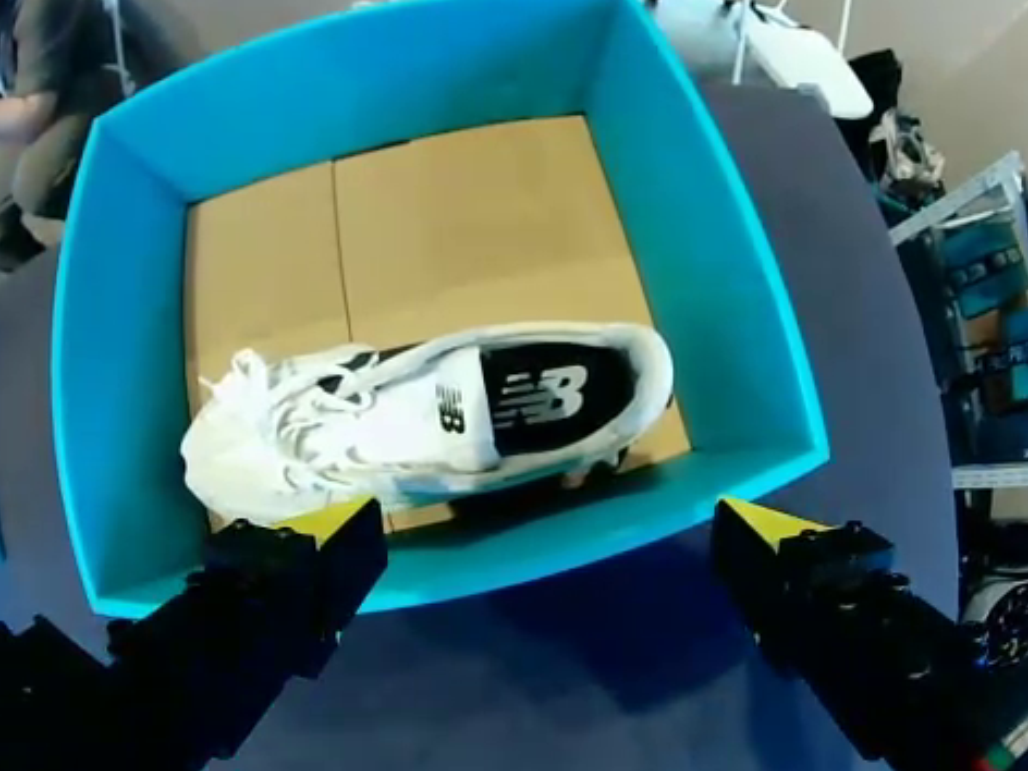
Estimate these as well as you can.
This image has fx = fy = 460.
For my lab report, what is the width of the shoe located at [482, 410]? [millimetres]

Somewhere near 69 mm.

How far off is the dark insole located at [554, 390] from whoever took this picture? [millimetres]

The dark insole located at [554, 390] sits about 258 mm away.

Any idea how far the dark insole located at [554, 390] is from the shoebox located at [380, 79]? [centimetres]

Roughly 23.3 cm in a straight line.

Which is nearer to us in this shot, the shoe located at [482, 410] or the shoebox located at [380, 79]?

That's the shoe.

